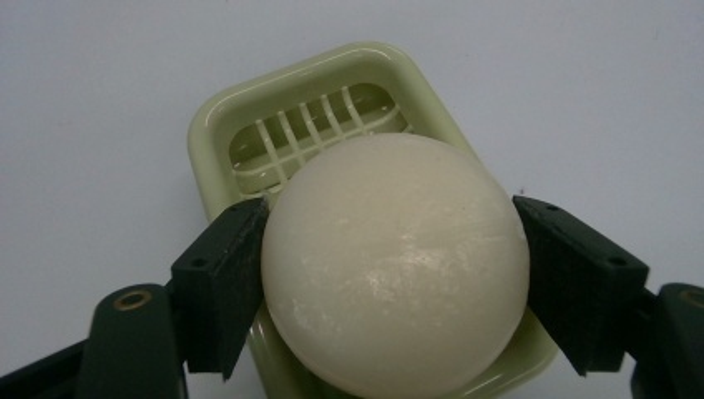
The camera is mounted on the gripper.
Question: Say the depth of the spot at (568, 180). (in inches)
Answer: around 5.7 in

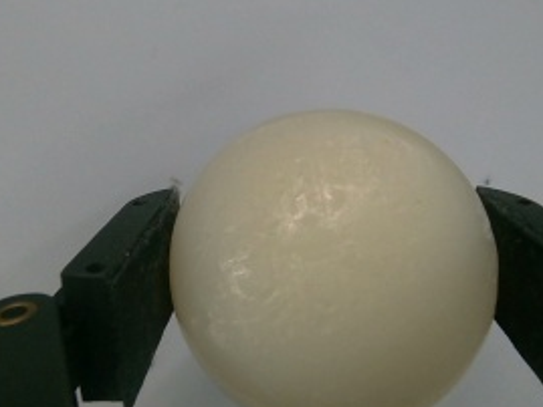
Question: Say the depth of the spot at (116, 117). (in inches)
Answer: around 7.9 in

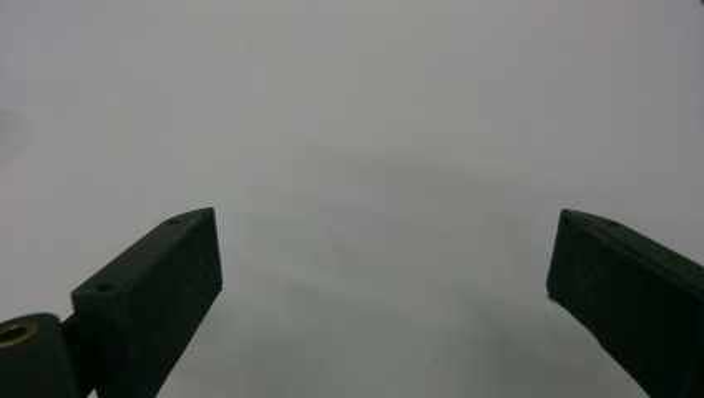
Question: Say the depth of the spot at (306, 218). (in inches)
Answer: around 5.3 in

